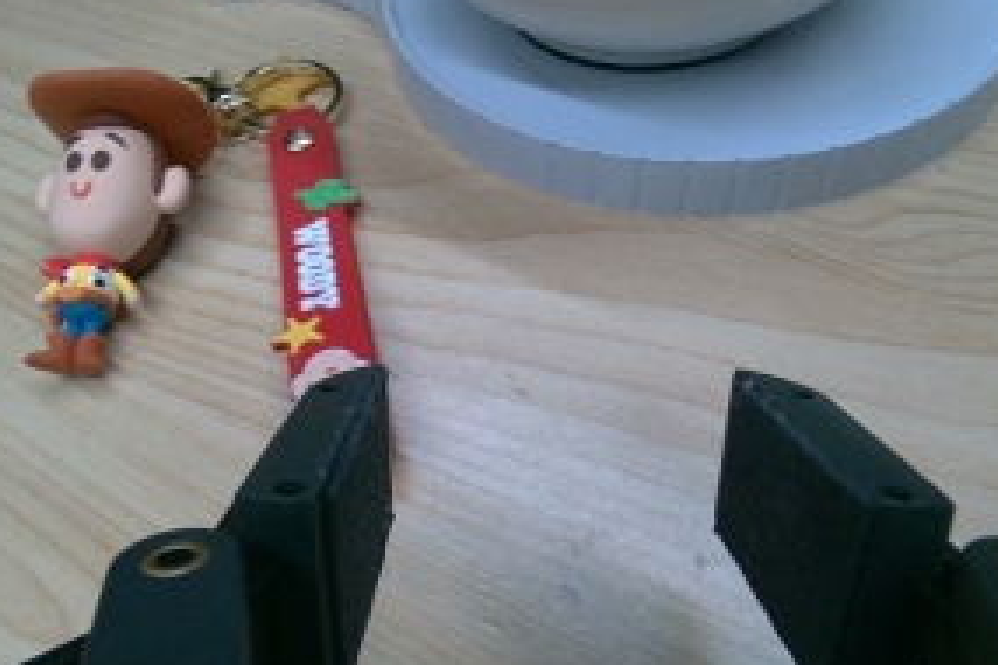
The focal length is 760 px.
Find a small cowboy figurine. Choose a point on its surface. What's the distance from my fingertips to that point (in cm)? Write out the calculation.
Where the fingertips would meet: pixel (556, 446), depth ≈ 11.2 cm
Small cowboy figurine: pixel (127, 117), depth ≈ 17.1 cm
Ahead = object depth - fingertip depth = 17.1 - 11.2 = 5.9 cm
Right of the fingertips ≈ -9.2 cm
Down from the fingertips ≈ -7.1 cm
Distance = √(ahead² + right² + down²) = √(5.9² + (-9.2)² + (-7.1)²) = 13.0 cm
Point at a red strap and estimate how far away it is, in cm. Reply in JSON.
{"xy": [323, 341], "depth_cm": 14.6}
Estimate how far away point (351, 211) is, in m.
0.183
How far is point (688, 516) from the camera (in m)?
0.134
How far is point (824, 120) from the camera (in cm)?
16.6
